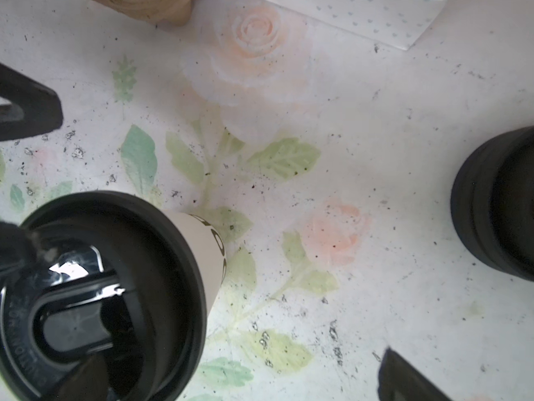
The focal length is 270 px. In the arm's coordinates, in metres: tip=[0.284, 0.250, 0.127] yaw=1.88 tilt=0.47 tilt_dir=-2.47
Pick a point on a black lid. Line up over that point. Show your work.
Black lid: at (164, 272)
Going straight down, the gripper lands at: (267, 274)
Error right in the picture: about -0.027 m
Error up in the picture: about 0.030 m
Picture right, in the arm's axes = (cos(yaw), sin(yaw)) = (cos(1.88), sin(1.88)) = (-0.304, 0.953)
Picture up, in the arm's axes = (-sin(yaw), cos(yaw)) = (-0.953, -0.304)
Move = error right * picture right + error up * picture up = -0.027 * (-0.304, 0.953) + 0.030 * (-0.953, -0.304) = (-0.020, -0.035) m
New position = tip + move = (0.284, 0.250) + (-0.020, -0.035) = (0.264, 0.215) m
Length of the move = sqrt((-0.020)^2 + (-0.035)^2) = 0.040 m
Lined up before the move (within 0.02 m)? 0.040 >= 0.02, so no
